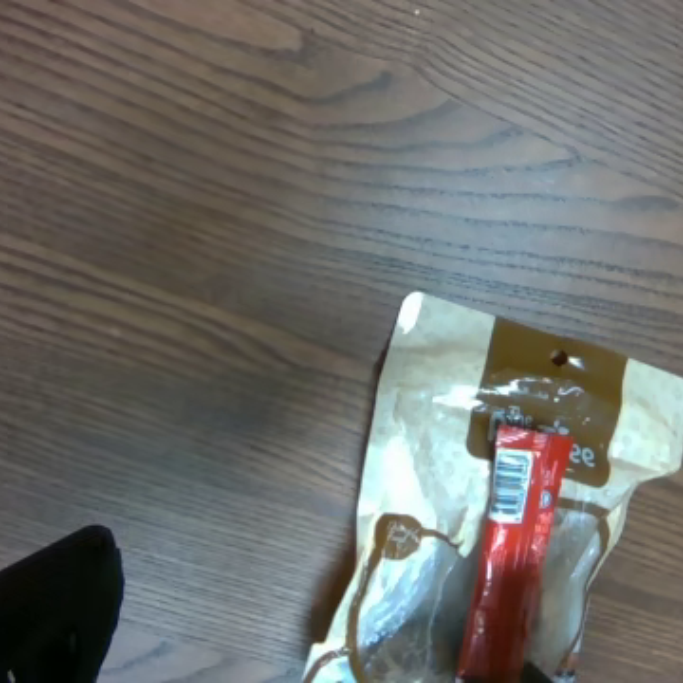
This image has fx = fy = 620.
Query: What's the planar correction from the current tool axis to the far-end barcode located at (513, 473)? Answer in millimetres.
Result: right by 34 millimetres, down by 94 millimetres
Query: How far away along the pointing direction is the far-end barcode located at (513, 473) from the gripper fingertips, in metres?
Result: 0.142 metres
